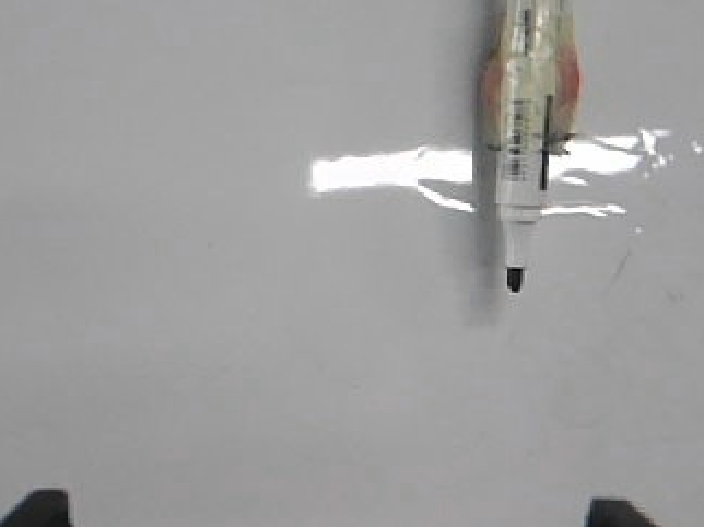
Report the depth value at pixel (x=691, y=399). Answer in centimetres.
Somewhere near 34.5 cm.

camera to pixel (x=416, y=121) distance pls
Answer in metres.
It's about 0.330 m away.

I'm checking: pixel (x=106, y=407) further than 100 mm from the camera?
Yes

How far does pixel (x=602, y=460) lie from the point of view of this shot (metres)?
Estimated at 0.343 m.

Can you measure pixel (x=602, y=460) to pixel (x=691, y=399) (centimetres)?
It's about 3.5 cm.

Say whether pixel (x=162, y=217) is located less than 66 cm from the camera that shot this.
Yes

